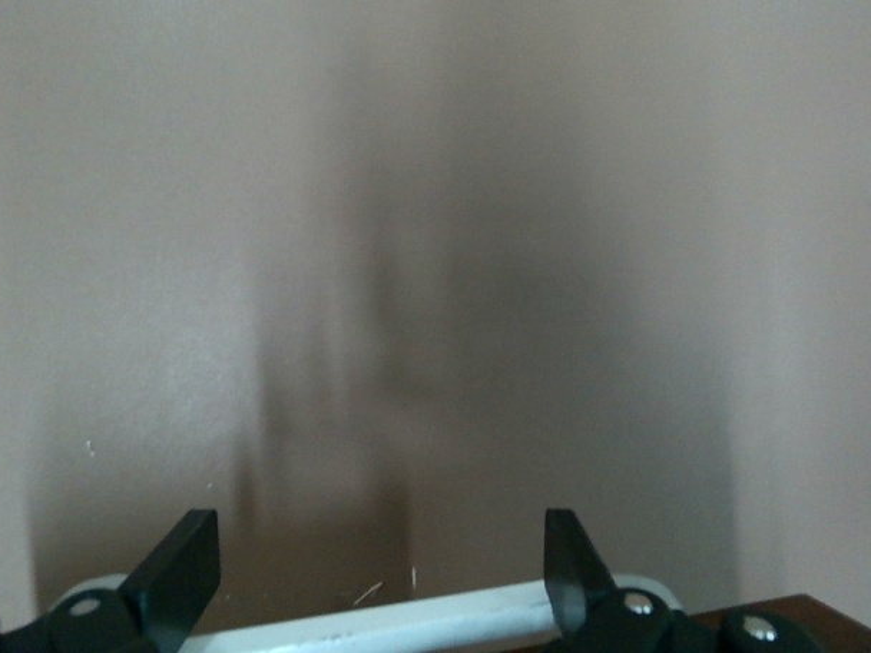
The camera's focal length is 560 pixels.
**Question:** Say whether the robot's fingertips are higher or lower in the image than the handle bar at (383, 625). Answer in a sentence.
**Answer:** In the image, the robot's fingertips appear higher than the handle bar at (383, 625).

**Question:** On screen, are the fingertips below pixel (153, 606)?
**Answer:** No.

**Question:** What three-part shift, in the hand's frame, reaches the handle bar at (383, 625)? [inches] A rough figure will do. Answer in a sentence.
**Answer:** The three-part move needed to put the fingertips on the handle bar at (383, 625) is 0 in to the right, 1 in down and 1 in back.

